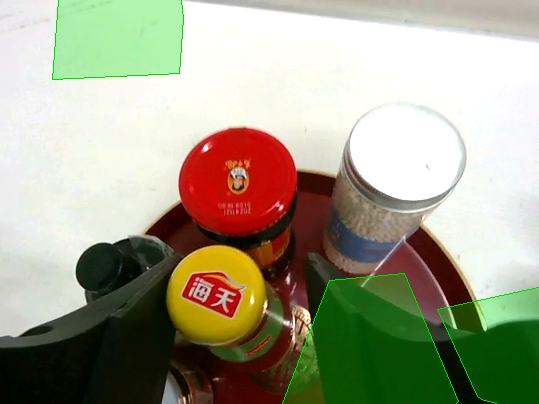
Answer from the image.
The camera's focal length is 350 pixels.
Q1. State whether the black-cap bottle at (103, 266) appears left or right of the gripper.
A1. left

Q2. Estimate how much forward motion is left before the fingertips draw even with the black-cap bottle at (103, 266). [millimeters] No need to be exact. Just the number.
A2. 10

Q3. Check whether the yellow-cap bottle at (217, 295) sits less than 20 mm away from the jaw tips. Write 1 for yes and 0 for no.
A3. 0

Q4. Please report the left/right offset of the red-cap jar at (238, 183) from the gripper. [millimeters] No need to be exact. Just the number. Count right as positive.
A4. -4

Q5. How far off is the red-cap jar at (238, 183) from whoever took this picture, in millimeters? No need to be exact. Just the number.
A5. 191

